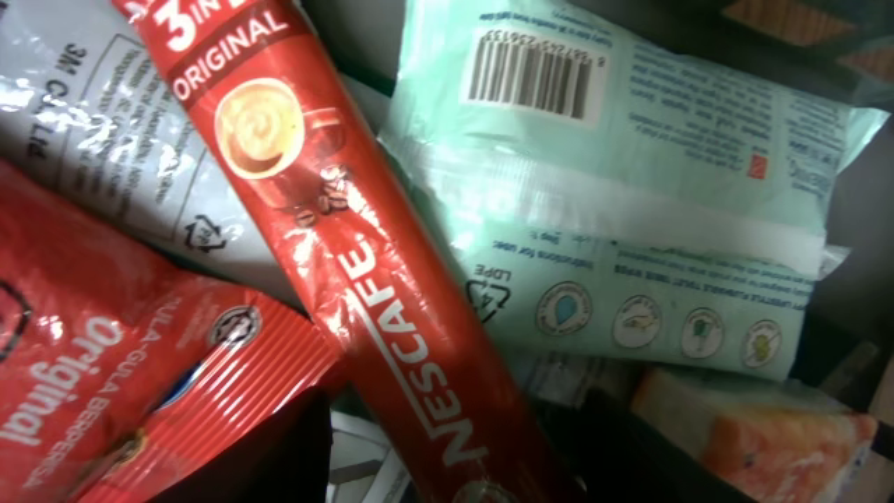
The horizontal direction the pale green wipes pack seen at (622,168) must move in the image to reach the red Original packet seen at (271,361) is left.
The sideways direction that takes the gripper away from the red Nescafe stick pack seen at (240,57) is right.
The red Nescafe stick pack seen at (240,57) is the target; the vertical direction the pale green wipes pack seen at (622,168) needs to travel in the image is up.
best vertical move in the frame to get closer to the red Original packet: up
